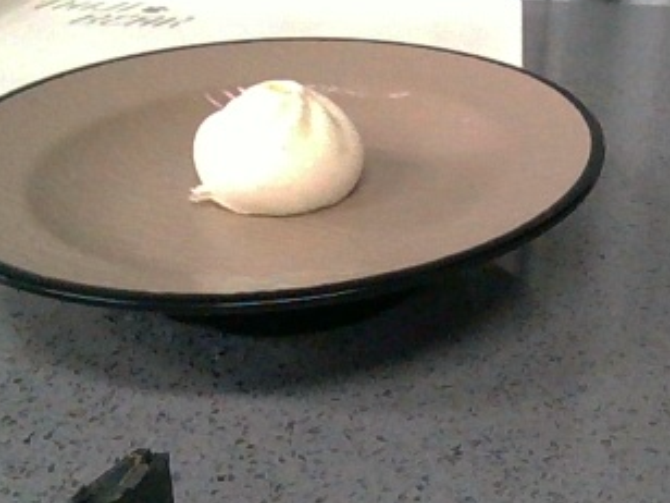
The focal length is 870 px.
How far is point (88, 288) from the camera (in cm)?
21.3
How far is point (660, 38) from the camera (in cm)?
59.0
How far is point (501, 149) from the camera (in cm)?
32.3
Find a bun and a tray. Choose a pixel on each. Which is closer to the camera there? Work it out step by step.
Bun: pixel (277, 146), depth ≈ 28.4 cm
Tray: pixel (3, 44), depth ≈ 55.5 cm
Depths: 28.4 < 55.5
Closer to the camera: bun
